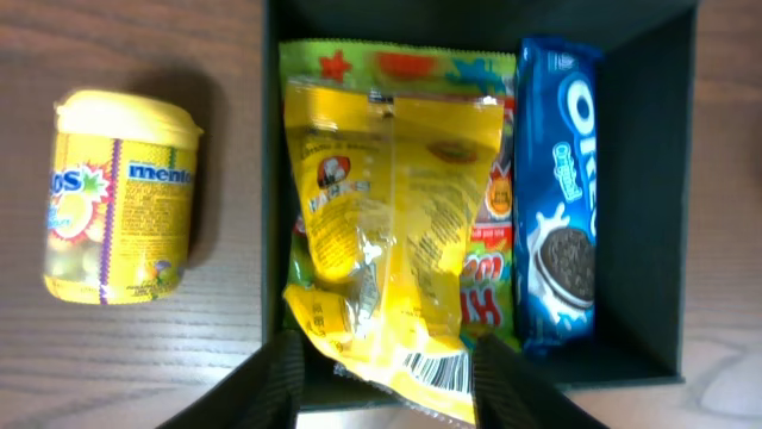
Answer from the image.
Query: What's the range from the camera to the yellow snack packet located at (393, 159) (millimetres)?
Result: 178 millimetres
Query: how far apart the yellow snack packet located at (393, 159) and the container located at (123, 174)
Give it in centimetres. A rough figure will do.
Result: 12 centimetres
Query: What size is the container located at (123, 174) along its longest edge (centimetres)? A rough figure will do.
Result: 9 centimetres
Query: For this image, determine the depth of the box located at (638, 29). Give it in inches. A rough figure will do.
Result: 8 inches
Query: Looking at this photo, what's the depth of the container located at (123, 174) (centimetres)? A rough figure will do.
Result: 16 centimetres
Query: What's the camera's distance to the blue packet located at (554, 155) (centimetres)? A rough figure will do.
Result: 21 centimetres
